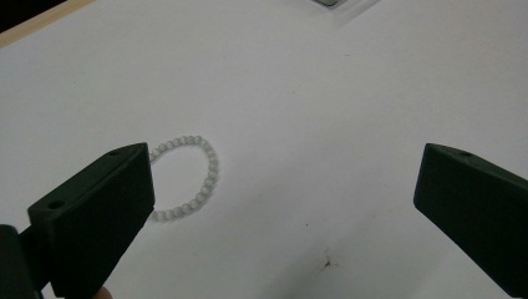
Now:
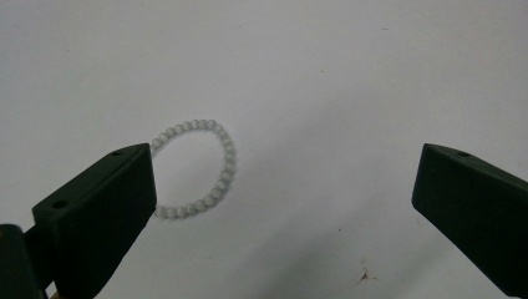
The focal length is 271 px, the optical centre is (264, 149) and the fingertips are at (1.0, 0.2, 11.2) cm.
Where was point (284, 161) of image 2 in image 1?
[260, 168]
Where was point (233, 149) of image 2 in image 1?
[216, 160]
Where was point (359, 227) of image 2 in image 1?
[326, 223]
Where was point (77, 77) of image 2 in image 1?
[81, 105]
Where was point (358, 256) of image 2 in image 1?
[322, 246]
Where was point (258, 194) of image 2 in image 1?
[237, 198]
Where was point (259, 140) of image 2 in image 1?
[239, 151]
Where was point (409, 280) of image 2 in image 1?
[366, 265]
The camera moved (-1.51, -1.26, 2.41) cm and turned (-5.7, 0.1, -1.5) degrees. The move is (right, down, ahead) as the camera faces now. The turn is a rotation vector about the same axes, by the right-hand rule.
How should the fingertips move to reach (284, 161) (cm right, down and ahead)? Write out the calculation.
Match in image 1: (260, 168)
Lens distortion: small
Without the rotation = (260, 168) rotated by (5.7, -0.1, 1.5) degrees = (259, 141)
Disparity in x = 259 − 284 = -25 px
Pixels from centre = 259 − 264 = -5 px
Depth = (focal length × move right − pixels from centre × move ahead) / disparity = (271 × (-1.51) − (-5) × 2.41) / (-25) = (-409.21 − (-12.05)) / (-25) = -397.16 / (-25) = 15.9 cm
Right of the camera = (x − centre x) × depth / focal length = (284 − 264) × 15.9 / 271 = 1.2 cm
Down from the camera = (y − centre y) × depth / focal length = (161 − 149) × 15.9 / 271 = 0.7 cm
From the fingertips = (right, down, depth) − fingertips = (1.2, 0.7, 15.9) − (1.0, 0.2, 11.2) = (0.2, 0.5, 4.7) cm
Between the fingers? no
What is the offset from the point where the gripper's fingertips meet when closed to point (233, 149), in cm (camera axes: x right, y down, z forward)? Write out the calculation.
Match in image 1: (216, 160)
Lens distortion: small
Without the rotation = (216, 160) rotated by (5.7, -0.1, 1.5) degrees = (216, 132)
Disparity in x = 216 − 233 = -17 px
Pixels from centre = 216 − 264 = -48 px
Depth = (focal length × move right − pixels from centre × move ahead) / disparity = (271 × (-1.51) − (-48) × 2.41) / (-17) = (-409.21 − (-115.68)) / (-17) = -293.53 / (-17) = 17.3 cm
Right of the camera = (x − centre x) × depth / focal length = (233 − 264) × 17.3 / 271 = -2.0 cm
Down from the camera = (y − centre y) × depth / focal length = (149 − 149) × 17.3 / 271 = 0.0 cm
From the fingertips = (right, down, depth) − fingertips = (-2.0, 0.0, 17.3) − (1.0, 0.2, 11.2) = (-3.0, -0.2, 6.1) cm
Between the fingers? no
